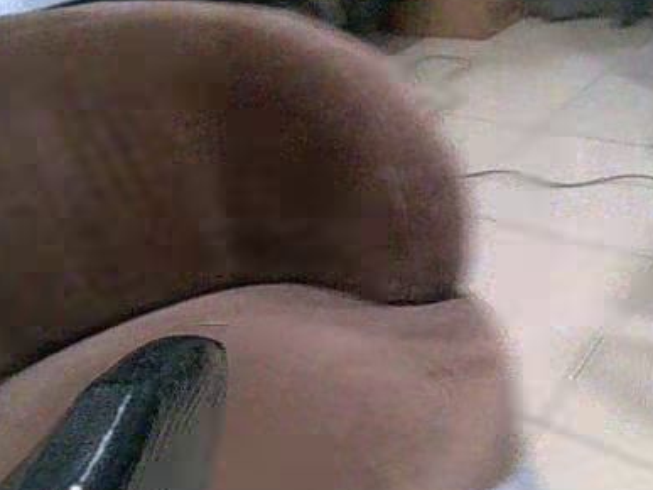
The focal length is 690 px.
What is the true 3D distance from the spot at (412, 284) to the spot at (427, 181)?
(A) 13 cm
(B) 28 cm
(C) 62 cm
A
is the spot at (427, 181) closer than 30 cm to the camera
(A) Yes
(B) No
B
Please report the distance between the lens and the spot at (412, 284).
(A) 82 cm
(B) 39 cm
A
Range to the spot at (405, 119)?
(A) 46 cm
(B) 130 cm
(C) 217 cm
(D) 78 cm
D
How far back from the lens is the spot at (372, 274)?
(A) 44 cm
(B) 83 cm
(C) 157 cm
B
